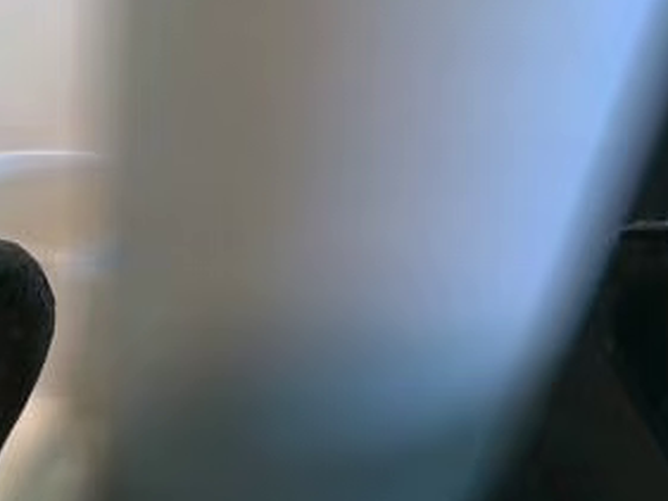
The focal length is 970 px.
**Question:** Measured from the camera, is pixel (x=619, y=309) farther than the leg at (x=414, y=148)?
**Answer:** yes

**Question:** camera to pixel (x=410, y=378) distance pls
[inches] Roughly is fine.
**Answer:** 3

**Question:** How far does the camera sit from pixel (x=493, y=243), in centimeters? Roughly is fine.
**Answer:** 7

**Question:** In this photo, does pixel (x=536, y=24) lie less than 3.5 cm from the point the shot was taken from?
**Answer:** no

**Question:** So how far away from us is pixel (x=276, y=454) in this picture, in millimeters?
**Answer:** 78

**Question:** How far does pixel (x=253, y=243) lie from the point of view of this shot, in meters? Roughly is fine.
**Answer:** 0.07

